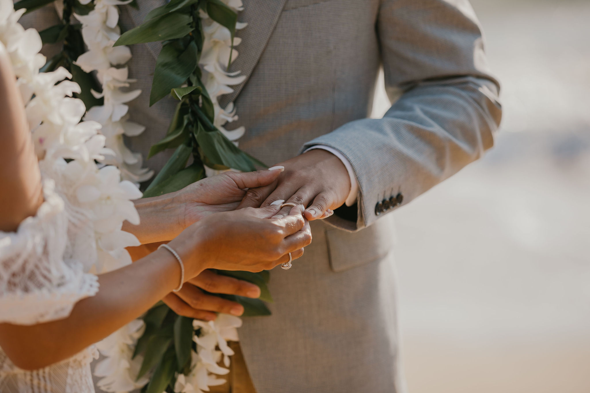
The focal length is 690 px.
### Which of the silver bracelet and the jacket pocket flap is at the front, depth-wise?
The silver bracelet.

